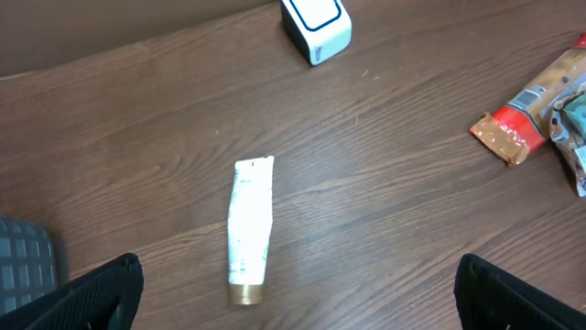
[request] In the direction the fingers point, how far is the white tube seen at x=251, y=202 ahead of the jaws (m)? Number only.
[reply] 0.308
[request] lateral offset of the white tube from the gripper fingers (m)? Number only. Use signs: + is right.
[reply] -0.064
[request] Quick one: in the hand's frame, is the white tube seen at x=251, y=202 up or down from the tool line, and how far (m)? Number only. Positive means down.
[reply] 0.174
